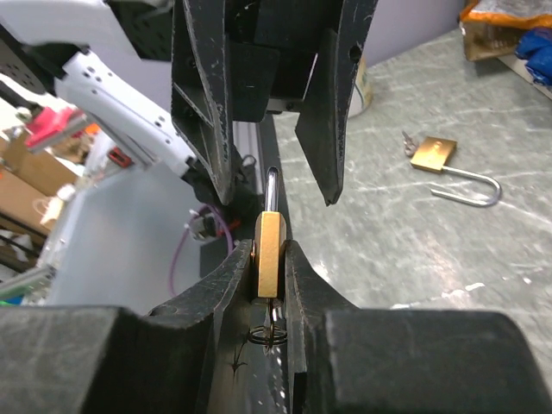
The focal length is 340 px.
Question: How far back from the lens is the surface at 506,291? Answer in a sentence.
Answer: Seen from the camera, the surface at 506,291 lies at a depth of 36.5 cm.

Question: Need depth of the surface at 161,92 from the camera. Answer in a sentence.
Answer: The distance from the camera to the surface at 161,92 comes out to 72.9 cm.

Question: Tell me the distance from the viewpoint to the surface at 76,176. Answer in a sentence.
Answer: Along the camera's viewing axis, the surface at 76,176 is 237.9 cm out.

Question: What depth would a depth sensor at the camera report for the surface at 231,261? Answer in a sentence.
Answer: By my estimate, the surface at 231,261 is 11.4 cm from the camera.

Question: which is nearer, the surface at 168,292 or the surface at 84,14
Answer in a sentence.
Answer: Between the surface at 168,292 and the surface at 84,14, the one more in the foreground is the surface at 84,14.

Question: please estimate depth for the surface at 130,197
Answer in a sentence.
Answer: Relative to the camera, the surface at 130,197 sits at a depth of 78.9 cm.

